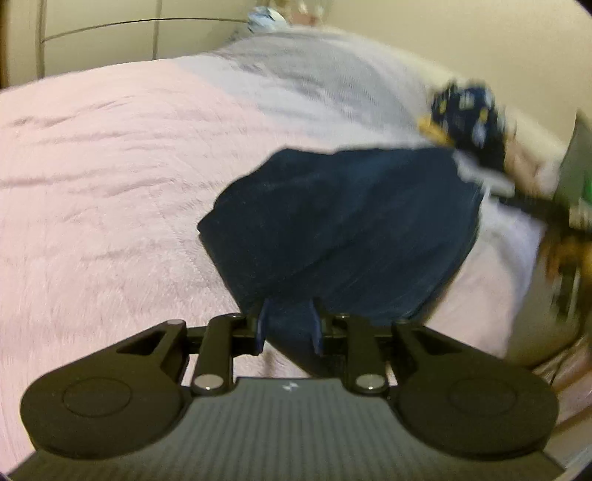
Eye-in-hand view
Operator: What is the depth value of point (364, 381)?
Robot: ~62 millimetres
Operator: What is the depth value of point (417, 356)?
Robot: ~69 millimetres
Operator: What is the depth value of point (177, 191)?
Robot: ~310 millimetres
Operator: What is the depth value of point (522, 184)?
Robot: ~642 millimetres
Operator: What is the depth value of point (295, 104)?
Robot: ~632 millimetres
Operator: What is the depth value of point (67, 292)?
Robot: ~175 millimetres
